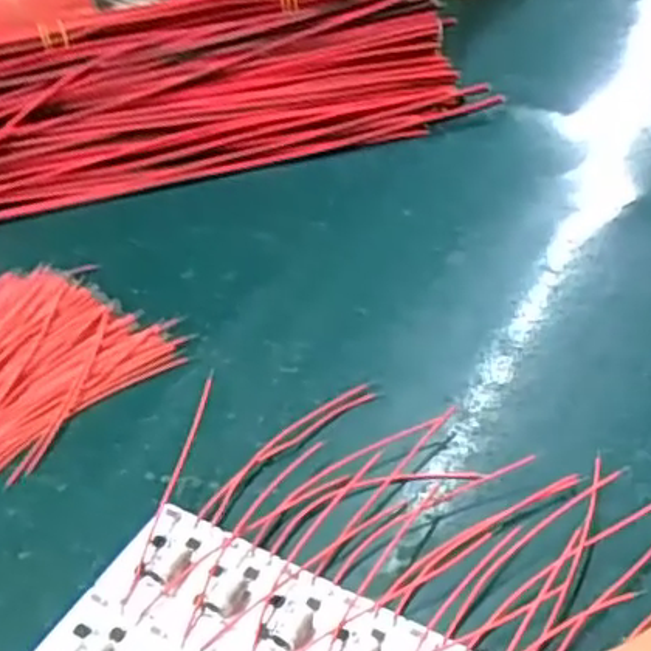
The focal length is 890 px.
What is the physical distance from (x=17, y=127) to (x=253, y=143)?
0.123 m

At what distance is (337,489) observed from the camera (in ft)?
1.092

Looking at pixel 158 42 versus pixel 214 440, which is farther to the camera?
pixel 158 42

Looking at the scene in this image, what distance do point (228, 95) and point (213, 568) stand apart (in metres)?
0.293

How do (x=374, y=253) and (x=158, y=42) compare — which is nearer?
(x=374, y=253)

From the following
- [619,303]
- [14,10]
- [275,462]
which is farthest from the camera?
[14,10]

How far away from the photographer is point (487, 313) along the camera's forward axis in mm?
400

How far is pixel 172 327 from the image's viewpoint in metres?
0.410

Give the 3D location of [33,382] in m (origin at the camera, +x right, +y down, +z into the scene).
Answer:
(-0.121, 0.024, 0.387)

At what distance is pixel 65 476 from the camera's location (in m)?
0.355

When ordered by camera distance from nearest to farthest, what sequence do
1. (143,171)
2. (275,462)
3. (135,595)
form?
(135,595)
(275,462)
(143,171)

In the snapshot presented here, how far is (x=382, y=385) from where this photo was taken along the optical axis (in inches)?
14.70

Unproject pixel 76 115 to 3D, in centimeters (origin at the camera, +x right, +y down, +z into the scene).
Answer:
(-13.1, -11.1, 50.5)

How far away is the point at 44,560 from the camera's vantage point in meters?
0.326

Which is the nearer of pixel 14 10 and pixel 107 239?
pixel 107 239

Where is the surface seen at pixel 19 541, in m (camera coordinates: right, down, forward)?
(-0.111, 0.079, 0.333)

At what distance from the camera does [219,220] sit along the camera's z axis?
1.562 ft

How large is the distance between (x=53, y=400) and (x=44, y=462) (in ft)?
0.104

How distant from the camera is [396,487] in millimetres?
335

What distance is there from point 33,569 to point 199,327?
131 millimetres

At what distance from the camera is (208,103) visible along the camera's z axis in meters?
0.514

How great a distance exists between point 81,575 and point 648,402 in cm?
22.9

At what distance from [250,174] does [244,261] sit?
0.072m
